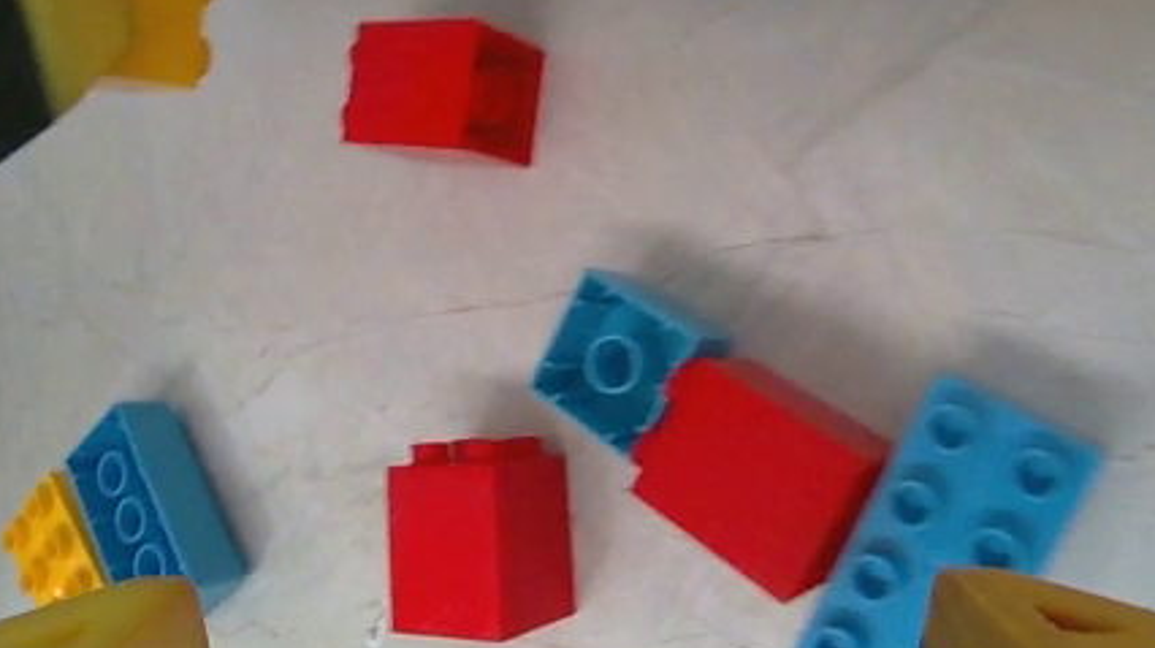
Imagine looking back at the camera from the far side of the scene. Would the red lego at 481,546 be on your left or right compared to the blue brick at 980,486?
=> right
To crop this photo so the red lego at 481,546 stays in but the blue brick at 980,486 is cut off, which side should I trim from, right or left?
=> right
